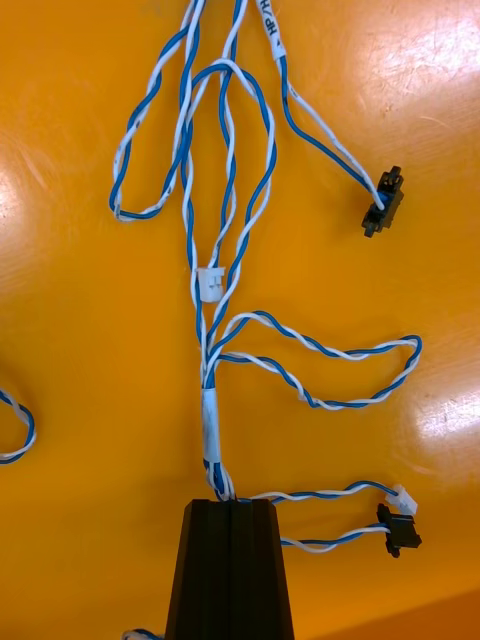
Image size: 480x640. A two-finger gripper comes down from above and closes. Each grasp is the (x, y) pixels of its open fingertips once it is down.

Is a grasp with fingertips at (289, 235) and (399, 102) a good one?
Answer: Yes

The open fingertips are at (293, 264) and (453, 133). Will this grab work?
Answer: Yes

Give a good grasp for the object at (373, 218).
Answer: [[266, 246], [464, 113]]

